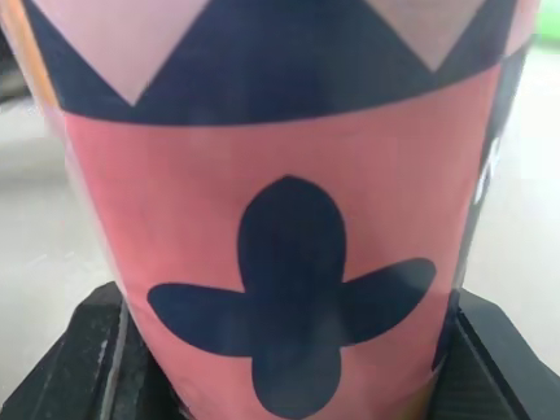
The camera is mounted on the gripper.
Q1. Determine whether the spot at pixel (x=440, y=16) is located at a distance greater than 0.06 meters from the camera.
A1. no

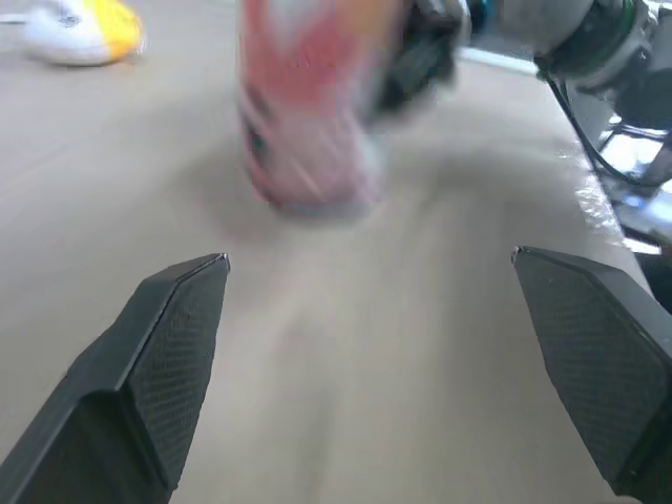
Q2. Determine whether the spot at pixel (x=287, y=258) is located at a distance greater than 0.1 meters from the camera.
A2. yes

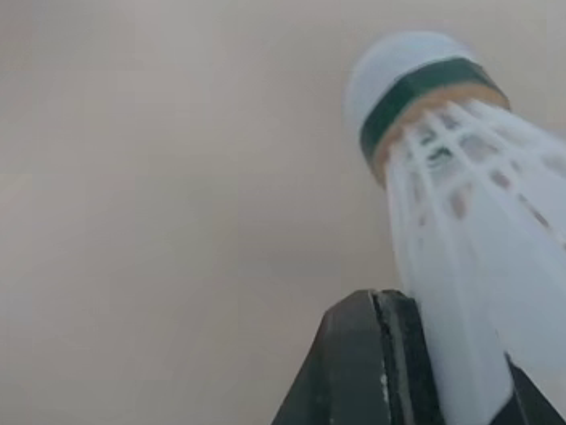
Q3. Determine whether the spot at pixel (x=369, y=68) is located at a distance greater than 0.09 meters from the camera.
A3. yes

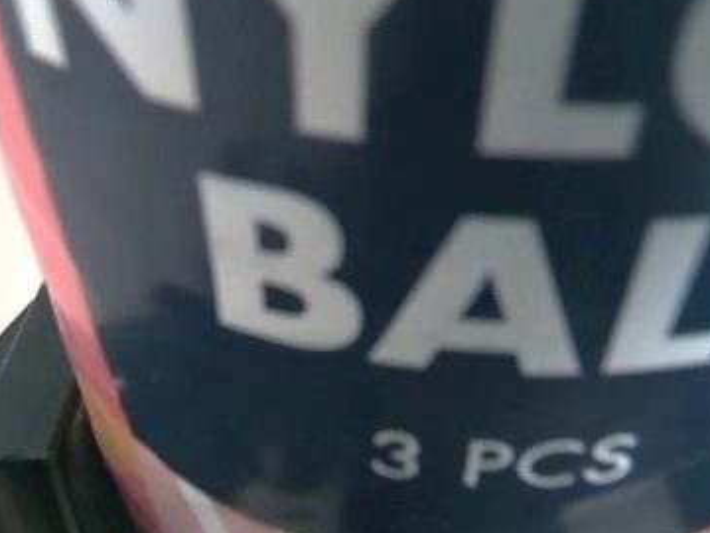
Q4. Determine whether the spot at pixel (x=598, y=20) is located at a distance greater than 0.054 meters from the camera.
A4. no

